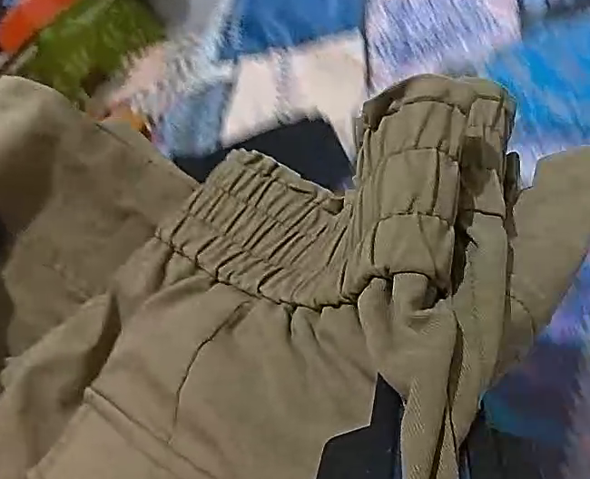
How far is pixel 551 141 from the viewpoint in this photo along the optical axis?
0.936ft

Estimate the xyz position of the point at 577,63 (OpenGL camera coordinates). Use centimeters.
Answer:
(17.9, 11.8, -31.9)

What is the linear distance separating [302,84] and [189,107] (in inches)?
5.61

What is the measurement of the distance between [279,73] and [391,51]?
0.438 ft

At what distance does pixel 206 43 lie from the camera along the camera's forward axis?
720mm

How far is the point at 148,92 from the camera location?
37.78 inches

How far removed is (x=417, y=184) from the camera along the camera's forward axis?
124mm

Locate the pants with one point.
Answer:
[182,379]

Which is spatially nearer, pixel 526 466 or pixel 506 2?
pixel 526 466

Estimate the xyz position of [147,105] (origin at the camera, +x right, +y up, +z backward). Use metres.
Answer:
(-0.260, 0.226, -0.927)

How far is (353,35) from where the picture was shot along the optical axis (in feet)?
1.928

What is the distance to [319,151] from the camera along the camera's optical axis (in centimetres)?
49.8

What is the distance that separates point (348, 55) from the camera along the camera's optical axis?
1.918ft

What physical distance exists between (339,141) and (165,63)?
0.637 m

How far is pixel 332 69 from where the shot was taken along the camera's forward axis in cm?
59.0

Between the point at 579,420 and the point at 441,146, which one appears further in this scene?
the point at 579,420

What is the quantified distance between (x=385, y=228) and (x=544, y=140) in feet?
0.690

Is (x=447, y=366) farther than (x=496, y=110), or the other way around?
(x=496, y=110)
